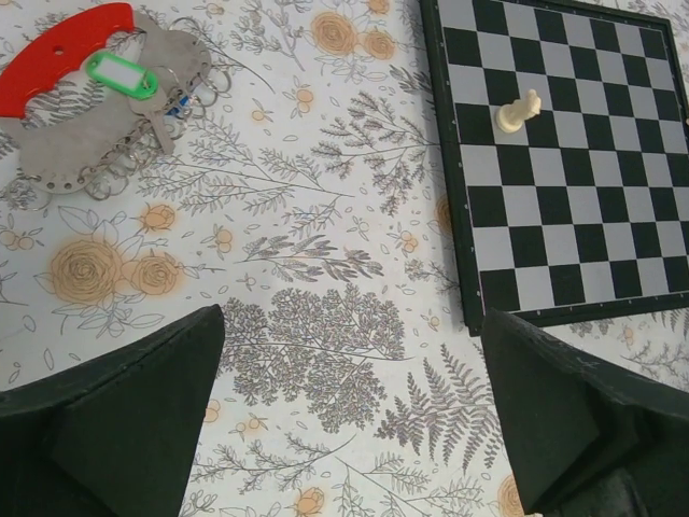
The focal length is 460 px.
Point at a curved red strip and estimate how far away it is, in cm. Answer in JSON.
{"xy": [56, 55], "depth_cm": 30.2}
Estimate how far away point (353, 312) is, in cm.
35.0
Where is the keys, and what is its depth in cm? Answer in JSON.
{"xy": [158, 128], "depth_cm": 31.4}
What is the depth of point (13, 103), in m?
0.289
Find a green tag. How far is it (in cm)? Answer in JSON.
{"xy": [120, 75], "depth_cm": 31.5}
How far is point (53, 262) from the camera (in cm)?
28.7
